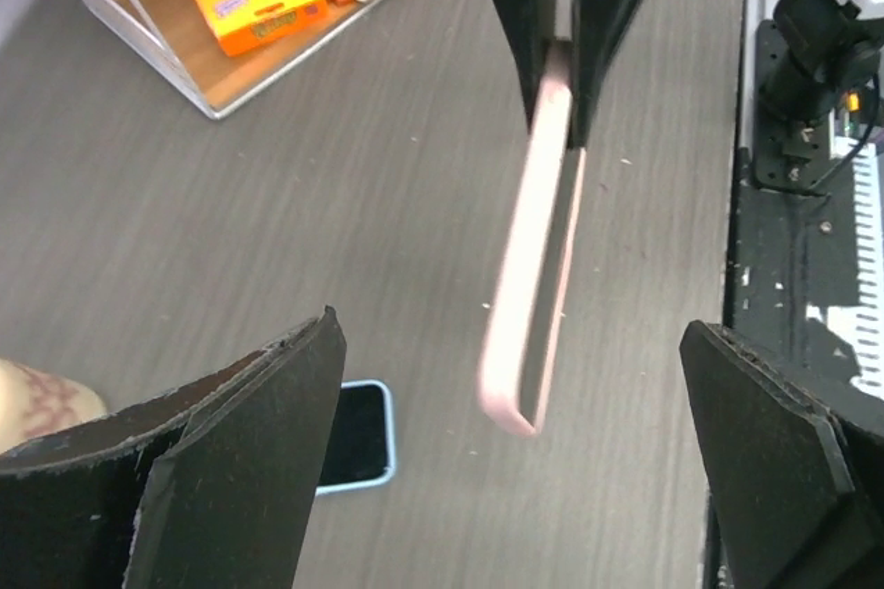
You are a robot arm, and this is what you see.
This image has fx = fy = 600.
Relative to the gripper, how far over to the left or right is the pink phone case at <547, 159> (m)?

0.010 m to the right

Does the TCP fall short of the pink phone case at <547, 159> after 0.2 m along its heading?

nope

